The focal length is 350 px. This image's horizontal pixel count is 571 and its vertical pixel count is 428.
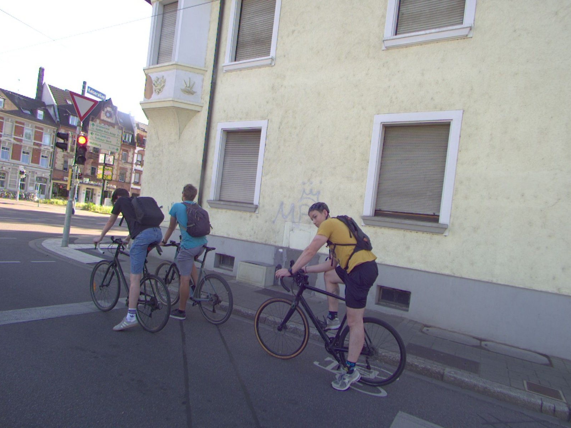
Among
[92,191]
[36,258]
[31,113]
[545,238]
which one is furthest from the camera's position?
[92,191]

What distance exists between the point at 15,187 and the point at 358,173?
5894 cm

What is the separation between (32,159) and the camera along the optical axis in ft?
169

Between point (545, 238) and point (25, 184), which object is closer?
point (545, 238)

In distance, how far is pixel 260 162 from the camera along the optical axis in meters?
8.16

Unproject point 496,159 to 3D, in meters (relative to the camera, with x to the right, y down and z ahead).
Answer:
(3.46, -0.85, 5.87)

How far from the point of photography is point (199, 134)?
9.25m

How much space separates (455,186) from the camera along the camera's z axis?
6.11 metres

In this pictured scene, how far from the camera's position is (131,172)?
6591cm

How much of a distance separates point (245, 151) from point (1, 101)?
2219 inches

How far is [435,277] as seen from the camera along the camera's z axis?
6086 millimetres

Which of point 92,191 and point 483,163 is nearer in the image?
point 483,163

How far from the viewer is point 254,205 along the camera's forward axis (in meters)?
8.13

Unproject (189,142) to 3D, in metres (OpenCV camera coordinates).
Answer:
(-2.57, -1.83, 9.42)

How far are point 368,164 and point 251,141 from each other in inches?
121

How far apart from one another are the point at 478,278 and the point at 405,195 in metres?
1.85

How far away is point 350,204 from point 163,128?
19.3 ft

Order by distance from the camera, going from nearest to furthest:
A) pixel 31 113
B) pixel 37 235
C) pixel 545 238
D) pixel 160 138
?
pixel 545 238
pixel 160 138
pixel 37 235
pixel 31 113

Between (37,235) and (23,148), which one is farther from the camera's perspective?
(23,148)

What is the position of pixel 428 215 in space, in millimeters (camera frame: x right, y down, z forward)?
(2603, 31, 6474)

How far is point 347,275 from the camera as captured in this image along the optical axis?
380 cm

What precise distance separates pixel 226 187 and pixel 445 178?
198 inches

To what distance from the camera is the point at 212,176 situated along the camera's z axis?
8927 mm
